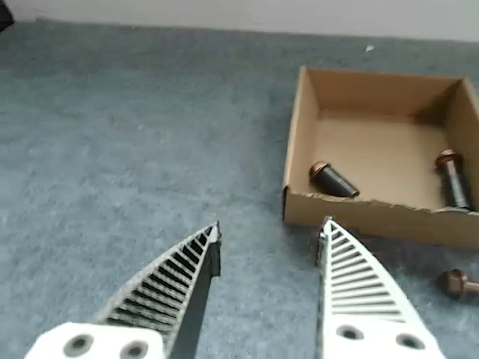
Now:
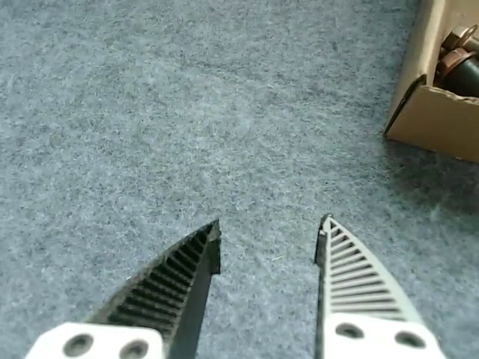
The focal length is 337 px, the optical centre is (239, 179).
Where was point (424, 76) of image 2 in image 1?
[288, 186]
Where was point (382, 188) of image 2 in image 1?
[286, 257]
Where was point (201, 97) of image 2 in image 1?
[156, 211]
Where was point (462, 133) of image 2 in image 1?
[321, 214]
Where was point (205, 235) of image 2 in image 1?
on the gripper
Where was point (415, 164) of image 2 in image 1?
[303, 238]
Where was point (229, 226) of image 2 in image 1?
hidden
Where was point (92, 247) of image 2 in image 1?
hidden
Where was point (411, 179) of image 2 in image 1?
[302, 247]
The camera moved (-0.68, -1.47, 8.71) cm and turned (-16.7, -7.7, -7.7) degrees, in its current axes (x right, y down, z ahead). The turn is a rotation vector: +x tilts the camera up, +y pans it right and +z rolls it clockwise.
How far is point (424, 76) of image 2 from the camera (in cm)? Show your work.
Match in image 1: (288, 186)
Lens distortion: small
Corrected for the turn = (288, 186) rotated by (16.7, 7.7, 7.7) degrees = (344, 95)
Parallax in x = 344 − 424 = -80 px
Pixels from centre = 344 − 239 = 105 px
Depth = (focal length × move right − pixels from centre × move ahead) ÷ parallax = (337 × (-0.68) − 105 × 8.71) ÷ (-80) = (-229.16 − 914.55) ÷ (-80) = -1143.71 ÷ (-80) = 14.3 cm
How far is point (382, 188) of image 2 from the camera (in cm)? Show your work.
Match in image 1: (286, 257)
Lens distortion: small
Corrected for the turn = (286, 257) rotated by (16.7, 7.7, 7.7) degrees = (327, 167)
Parallax in x = 327 − 382 = -55 px
Pixels from centre = 327 − 239 = 88 px
Depth = (focal length × move right − pixels from centre × move ahead) ÷ parallax = (337 × (-0.68) − 88 × 8.71) ÷ (-55) = (-229.16 − 766.48) ÷ (-55) = -995.64 ÷ (-55) = 18.1 cm
